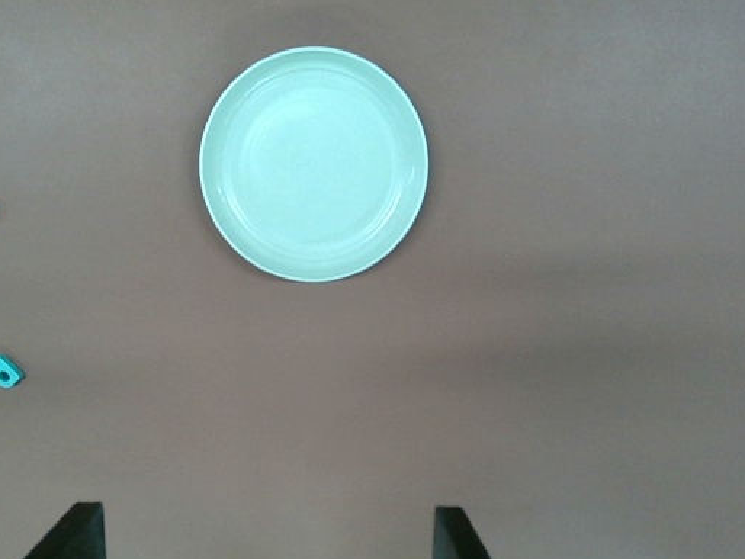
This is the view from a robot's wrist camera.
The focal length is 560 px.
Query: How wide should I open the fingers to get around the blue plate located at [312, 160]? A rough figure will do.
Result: About 20 centimetres across.
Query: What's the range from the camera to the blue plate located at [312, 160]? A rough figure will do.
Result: 50 centimetres.
